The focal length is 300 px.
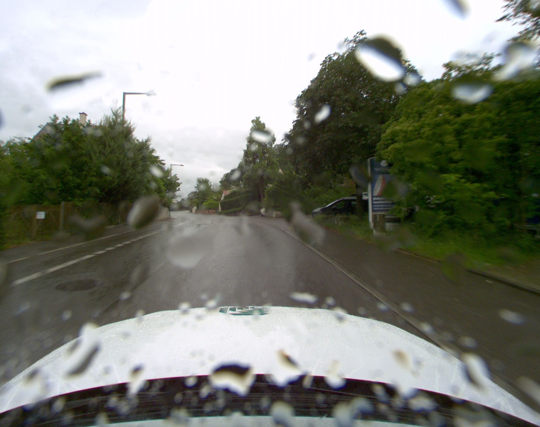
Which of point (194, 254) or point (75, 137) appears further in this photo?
point (75, 137)

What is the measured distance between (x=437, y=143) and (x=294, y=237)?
5.43 m

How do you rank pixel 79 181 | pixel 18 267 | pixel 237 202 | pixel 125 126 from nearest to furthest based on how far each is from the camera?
1. pixel 18 267
2. pixel 79 181
3. pixel 125 126
4. pixel 237 202

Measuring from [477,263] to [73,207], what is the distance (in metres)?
13.3

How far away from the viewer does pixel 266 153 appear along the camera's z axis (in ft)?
157

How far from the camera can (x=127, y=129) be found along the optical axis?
14.1 meters

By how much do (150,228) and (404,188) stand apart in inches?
491

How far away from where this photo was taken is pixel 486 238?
8.11 m

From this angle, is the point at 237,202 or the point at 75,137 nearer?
the point at 75,137

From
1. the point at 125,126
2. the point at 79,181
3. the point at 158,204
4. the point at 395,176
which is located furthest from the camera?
the point at 158,204

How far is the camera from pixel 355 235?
1115cm

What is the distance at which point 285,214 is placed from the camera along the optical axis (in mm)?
30641

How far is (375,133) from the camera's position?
37.9 ft

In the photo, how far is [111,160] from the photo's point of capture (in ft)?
42.1

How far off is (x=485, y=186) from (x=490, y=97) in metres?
2.30

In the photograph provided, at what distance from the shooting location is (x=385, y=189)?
39.1 feet

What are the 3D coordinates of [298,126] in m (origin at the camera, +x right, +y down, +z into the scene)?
(1.30, -4.25, 14.60)

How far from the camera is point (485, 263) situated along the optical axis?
610 centimetres

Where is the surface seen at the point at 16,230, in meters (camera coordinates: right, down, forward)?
(-8.12, 0.54, 8.68)

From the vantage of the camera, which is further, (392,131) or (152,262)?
(392,131)

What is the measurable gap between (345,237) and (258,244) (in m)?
3.24

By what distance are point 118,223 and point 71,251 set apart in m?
8.45

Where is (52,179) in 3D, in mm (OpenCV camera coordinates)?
(-9155, -1380, 11417)
